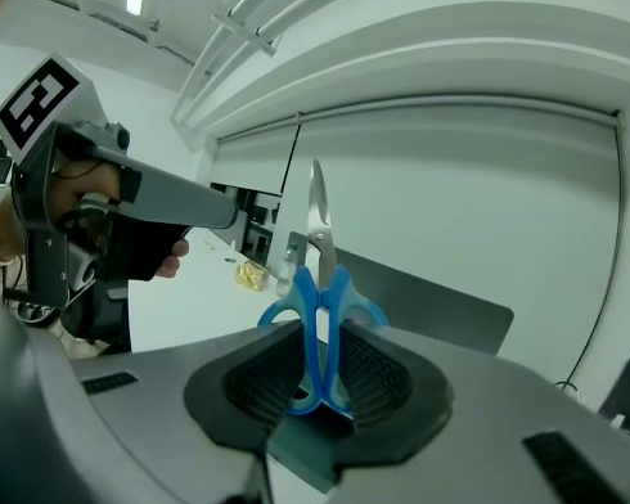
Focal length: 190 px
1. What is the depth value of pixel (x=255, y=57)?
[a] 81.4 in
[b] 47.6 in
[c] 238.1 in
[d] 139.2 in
[b] 47.6 in
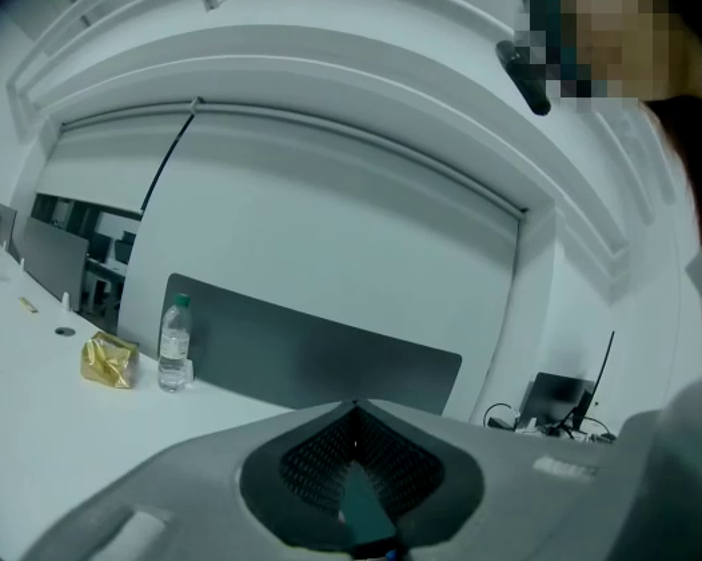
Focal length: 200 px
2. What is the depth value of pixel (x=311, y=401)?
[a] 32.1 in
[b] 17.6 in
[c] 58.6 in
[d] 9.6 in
[b] 17.6 in
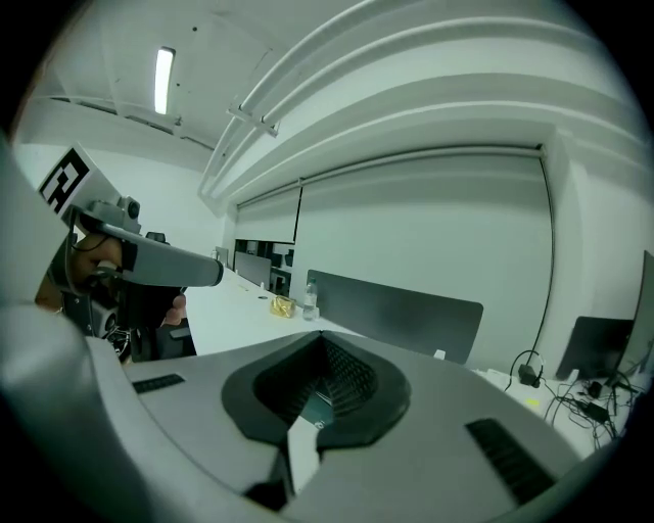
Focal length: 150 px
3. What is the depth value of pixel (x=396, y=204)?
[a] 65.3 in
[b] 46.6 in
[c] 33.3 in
[c] 33.3 in
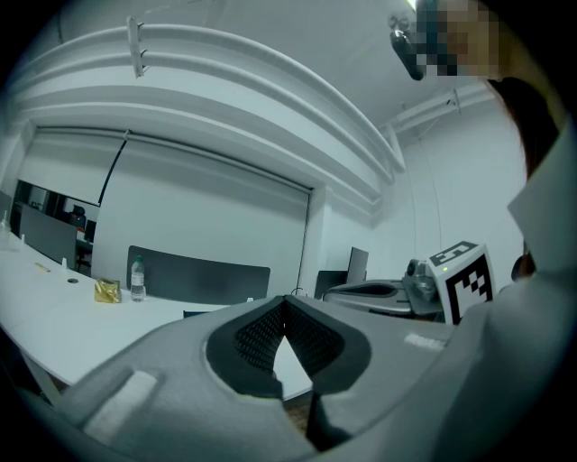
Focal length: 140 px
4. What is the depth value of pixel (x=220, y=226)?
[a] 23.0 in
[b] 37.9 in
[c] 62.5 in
[b] 37.9 in
